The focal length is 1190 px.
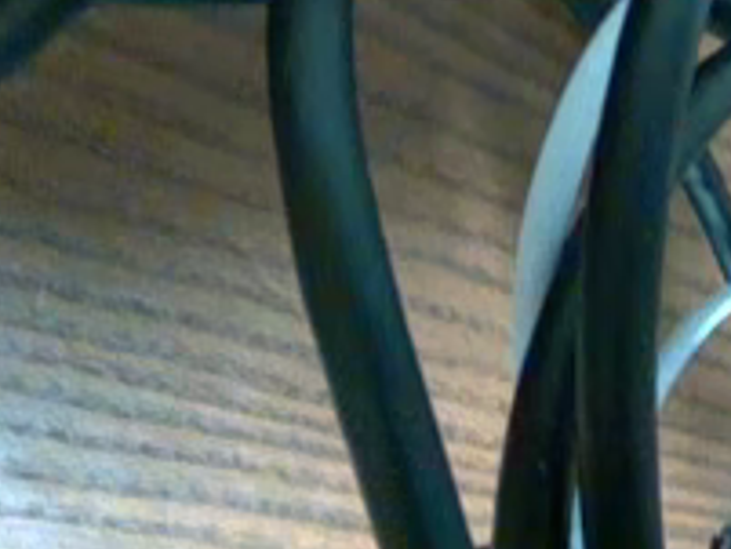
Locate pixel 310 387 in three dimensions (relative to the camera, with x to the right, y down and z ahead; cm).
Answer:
(-0.5, 1.2, 13.1)

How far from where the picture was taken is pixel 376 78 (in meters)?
0.120

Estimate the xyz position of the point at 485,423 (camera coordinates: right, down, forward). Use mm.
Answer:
(15, 18, 144)

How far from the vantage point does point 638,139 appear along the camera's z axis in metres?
0.074

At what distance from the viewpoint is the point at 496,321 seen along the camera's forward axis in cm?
13.8

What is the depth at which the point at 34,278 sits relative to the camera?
115 mm

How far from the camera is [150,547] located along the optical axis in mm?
132

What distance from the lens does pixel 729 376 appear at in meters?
0.159

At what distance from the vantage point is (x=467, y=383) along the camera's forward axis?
5.50 inches

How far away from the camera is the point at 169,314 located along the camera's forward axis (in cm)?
12.1

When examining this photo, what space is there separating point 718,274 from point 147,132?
0.073 meters

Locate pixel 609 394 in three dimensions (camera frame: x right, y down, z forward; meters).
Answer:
(0.015, 0.008, 0.073)

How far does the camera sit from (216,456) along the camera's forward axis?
130 mm
